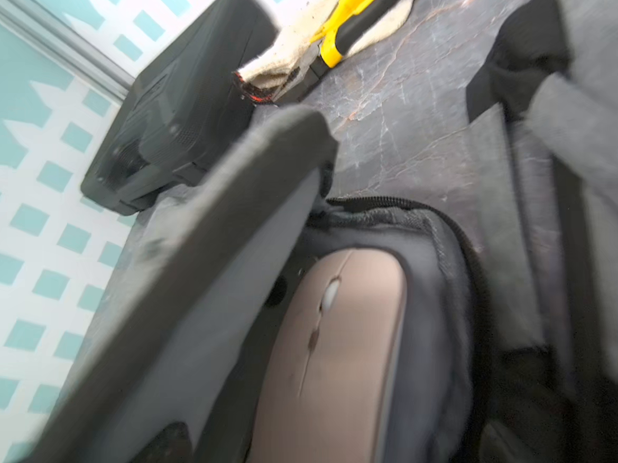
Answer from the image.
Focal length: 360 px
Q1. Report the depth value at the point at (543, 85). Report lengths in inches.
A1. 5.3 in

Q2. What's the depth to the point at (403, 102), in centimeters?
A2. 23.5 cm

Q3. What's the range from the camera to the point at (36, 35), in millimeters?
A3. 516 mm

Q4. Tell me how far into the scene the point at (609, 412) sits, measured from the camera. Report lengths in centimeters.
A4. 8.4 cm

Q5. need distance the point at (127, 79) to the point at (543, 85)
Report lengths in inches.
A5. 23.4 in

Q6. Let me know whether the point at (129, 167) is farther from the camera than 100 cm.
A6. no

